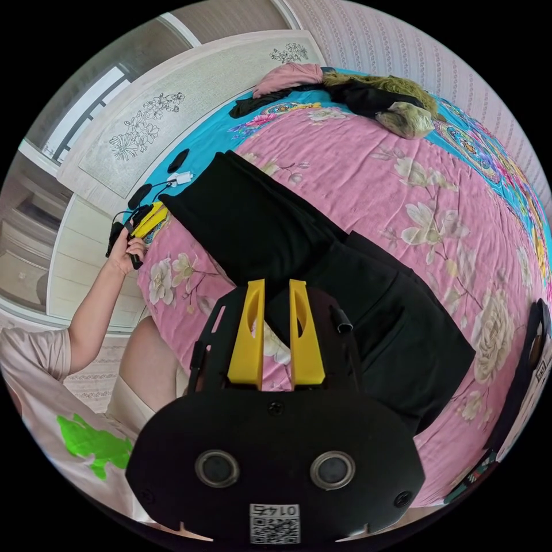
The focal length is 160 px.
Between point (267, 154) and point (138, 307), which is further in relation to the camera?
point (138, 307)

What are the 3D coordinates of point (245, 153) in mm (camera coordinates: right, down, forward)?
(-88, -360, 364)

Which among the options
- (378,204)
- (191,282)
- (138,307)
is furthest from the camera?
(138,307)

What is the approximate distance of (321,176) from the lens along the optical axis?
10.81 inches

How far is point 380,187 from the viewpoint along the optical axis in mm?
235

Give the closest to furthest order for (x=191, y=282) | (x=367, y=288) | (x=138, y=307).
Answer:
1. (x=367, y=288)
2. (x=191, y=282)
3. (x=138, y=307)

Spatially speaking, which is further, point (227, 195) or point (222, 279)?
point (227, 195)

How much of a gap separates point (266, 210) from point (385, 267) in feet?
0.731

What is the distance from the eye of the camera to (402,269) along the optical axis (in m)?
0.191

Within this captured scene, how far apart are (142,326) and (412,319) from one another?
24.27 inches

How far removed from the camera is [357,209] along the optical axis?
0.240m

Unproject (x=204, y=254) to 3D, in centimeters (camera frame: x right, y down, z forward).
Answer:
(-14.4, -5.5, 29.8)

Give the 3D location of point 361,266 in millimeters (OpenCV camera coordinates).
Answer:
(116, -22, 202)

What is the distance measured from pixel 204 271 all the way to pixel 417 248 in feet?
1.252

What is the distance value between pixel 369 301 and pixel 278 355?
14.8 cm

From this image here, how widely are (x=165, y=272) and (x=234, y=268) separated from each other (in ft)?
0.651

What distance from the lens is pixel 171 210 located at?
37.3cm

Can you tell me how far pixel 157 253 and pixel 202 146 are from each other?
500 millimetres

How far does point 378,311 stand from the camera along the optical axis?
185mm

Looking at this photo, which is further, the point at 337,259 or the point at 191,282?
the point at 191,282

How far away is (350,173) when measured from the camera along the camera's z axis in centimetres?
25.8

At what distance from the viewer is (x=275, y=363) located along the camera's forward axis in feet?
0.727

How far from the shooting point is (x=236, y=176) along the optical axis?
13.41 inches
